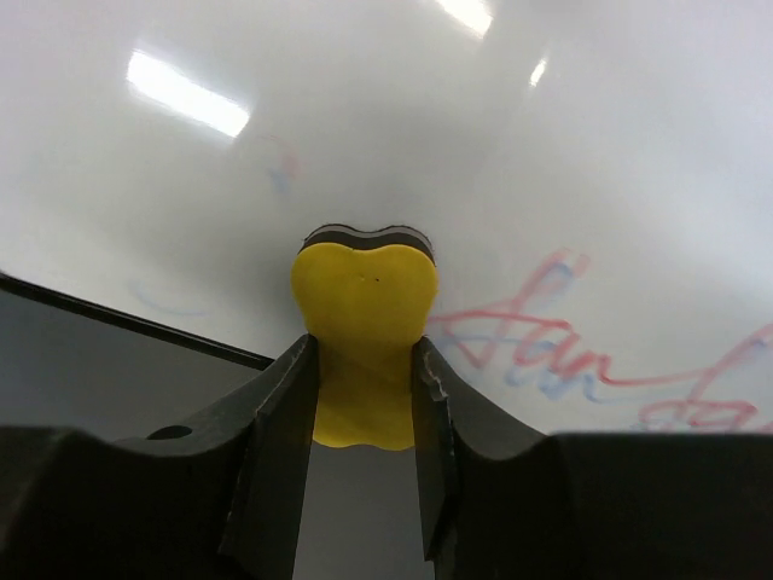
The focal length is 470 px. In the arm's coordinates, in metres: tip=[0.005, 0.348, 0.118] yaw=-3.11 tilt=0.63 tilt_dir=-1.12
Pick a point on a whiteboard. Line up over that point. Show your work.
Whiteboard: pixel (575, 150)
Where the gripper would land: (366, 349)
Offset right in the picture ≈ 0.057 m
Offset up in the picture ≈ 0.061 m
Picture right, in the arm's axes = (cos(yaw), sin(yaw)) = (cos(-3.11), sin(-3.11)) = (-1.000, -0.032)
Picture up, in the arm's axes = (-sin(yaw), cos(yaw)) = (0.032, -1.000)
Move = offset right * picture right + offset up * picture up = 0.057 * (-1.000, -0.032) + 0.061 * (0.032, -1.000) = (-0.055, -0.063) m
Target = tip + move = (0.005, 0.348) + (-0.055, -0.063) = (-0.050, 0.285) m
Distance to move = sqrt((-0.055)^2 + (-0.063)^2) = 0.084 m
Already lined up (within 0.02 m)? 0.084 >= 0.02, so no
